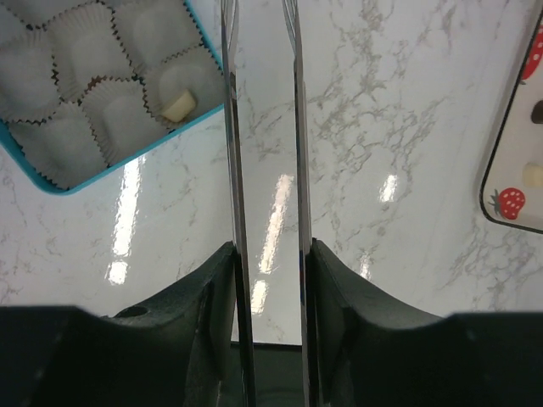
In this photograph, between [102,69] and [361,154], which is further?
[361,154]

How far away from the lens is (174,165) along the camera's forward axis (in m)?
0.344

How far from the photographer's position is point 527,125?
442 mm

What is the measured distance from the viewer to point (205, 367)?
7.7cm

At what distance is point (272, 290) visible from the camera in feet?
1.327

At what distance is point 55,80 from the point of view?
0.277 meters

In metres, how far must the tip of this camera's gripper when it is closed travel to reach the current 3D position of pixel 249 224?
0.231

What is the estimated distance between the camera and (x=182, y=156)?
344 millimetres

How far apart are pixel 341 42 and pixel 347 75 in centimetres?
3.5

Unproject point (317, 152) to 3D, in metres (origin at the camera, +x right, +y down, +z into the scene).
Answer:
(0.047, -0.060, 0.380)

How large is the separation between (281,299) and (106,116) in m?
0.277

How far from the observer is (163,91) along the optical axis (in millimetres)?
306

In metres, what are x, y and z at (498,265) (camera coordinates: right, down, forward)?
(0.330, 0.091, 0.489)

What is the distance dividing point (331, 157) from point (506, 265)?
33.4 cm

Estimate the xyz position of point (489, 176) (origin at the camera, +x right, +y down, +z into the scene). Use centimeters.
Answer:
(28.6, -3.8, 44.3)

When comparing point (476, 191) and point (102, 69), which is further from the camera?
point (476, 191)

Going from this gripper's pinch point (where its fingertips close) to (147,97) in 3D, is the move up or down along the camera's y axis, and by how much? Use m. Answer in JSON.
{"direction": "up", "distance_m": 0.115}

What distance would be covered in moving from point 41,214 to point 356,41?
37.2cm

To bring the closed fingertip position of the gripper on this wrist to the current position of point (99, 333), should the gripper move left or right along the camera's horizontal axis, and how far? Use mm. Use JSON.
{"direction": "left", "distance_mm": 19}

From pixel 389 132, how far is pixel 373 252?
15.1 centimetres

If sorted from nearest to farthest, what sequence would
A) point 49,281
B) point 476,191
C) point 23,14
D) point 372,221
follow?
point 23,14 < point 49,281 < point 372,221 < point 476,191

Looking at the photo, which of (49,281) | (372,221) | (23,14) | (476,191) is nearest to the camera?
(23,14)

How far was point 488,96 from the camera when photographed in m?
0.420

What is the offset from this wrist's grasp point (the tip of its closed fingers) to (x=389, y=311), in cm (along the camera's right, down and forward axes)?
(2.6, 0.5, -7.8)

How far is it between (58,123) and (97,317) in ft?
1.016

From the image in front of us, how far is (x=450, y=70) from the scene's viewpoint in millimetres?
399

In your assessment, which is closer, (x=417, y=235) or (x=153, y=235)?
(x=153, y=235)
